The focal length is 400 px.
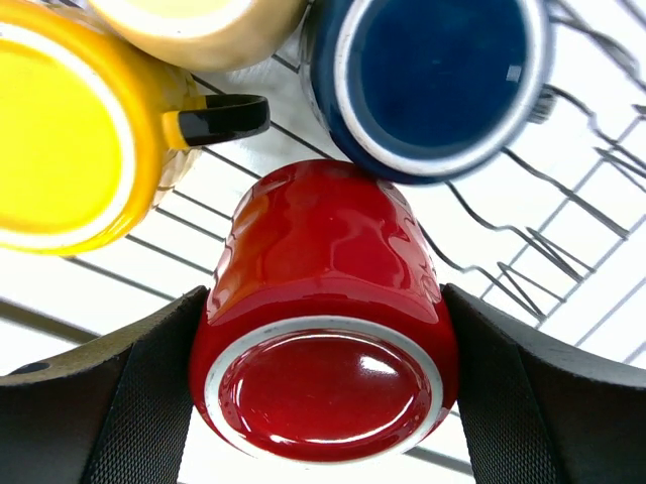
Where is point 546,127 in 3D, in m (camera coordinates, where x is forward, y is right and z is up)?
(0.251, 0.140, 0.074)

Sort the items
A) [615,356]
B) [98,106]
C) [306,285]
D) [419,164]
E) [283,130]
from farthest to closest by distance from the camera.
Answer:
[615,356]
[283,130]
[419,164]
[98,106]
[306,285]

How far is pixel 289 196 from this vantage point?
13.5 centimetres

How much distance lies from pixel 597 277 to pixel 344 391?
0.292 metres

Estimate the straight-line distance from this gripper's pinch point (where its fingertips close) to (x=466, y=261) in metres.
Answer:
0.174

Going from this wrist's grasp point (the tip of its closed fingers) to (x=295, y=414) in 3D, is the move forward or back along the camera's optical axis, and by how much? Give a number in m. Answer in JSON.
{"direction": "back", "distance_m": 0.032}

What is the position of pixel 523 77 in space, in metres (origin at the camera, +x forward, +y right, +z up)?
(0.131, 0.065, 0.056)

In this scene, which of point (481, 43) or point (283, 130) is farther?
point (283, 130)

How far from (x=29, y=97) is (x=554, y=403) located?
157mm

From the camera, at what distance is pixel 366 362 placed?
0.106 m

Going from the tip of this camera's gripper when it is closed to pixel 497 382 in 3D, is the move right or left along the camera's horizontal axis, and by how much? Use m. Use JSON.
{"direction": "right", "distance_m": 0.042}

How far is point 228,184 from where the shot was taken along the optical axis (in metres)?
0.241

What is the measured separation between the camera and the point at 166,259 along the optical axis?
0.864 ft

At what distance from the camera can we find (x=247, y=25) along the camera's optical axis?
0.352ft

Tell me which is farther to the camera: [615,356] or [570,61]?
[615,356]

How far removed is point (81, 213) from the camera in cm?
13.4

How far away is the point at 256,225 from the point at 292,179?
27 mm

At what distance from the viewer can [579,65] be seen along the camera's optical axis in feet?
0.772

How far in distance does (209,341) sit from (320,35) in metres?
0.097

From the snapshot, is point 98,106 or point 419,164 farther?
point 419,164

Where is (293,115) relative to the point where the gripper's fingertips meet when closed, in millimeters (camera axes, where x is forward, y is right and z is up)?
(76, -18, 92)

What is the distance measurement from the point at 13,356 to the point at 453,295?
317 mm

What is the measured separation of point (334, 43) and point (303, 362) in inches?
3.76

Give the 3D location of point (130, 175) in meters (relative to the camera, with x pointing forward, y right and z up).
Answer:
(0.130, -0.066, 0.022)

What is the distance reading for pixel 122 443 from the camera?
0.277 feet

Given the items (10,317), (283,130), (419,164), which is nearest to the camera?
(419,164)

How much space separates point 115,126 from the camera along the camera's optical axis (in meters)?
0.123
